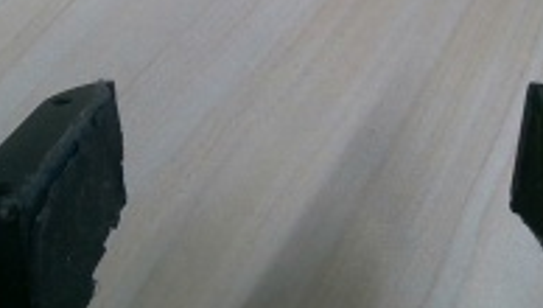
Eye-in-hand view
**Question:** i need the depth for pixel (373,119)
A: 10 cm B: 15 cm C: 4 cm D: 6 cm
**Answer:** B

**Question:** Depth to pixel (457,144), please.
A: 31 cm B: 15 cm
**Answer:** B

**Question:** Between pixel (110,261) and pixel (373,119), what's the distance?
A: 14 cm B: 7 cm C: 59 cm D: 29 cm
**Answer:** B

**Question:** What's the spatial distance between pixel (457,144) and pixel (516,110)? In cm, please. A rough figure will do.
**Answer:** 2 cm

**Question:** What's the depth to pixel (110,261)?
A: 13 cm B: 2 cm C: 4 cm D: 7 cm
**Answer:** A

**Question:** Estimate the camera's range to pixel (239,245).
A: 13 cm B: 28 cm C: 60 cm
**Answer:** A

